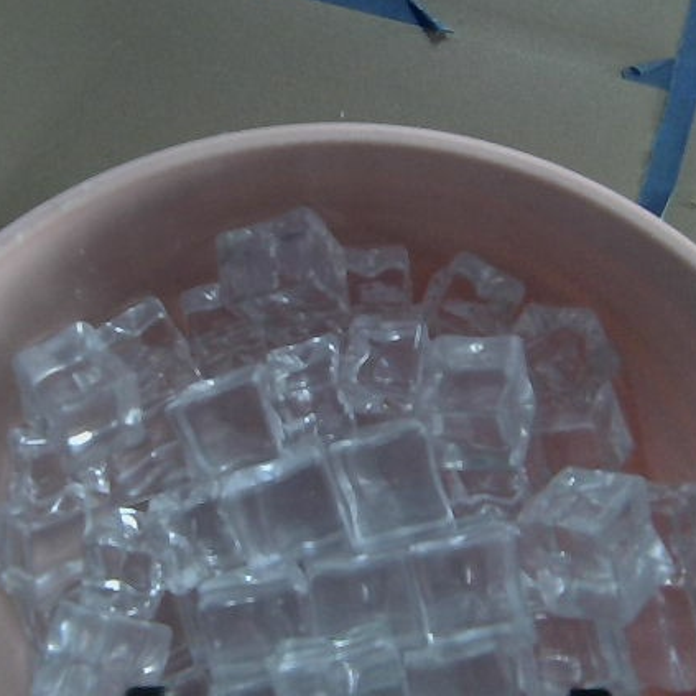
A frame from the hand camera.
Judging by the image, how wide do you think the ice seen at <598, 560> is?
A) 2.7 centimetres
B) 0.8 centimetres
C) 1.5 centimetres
A
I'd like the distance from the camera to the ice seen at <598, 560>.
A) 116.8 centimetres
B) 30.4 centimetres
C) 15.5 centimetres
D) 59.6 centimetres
C
